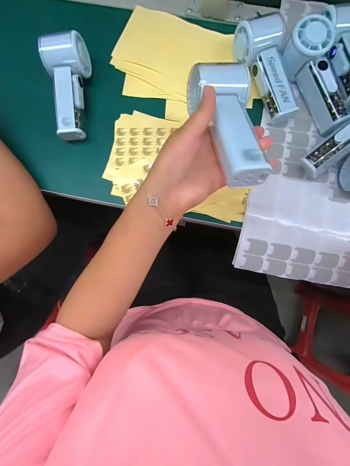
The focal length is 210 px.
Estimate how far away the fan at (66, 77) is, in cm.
33.2
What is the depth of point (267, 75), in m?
0.29
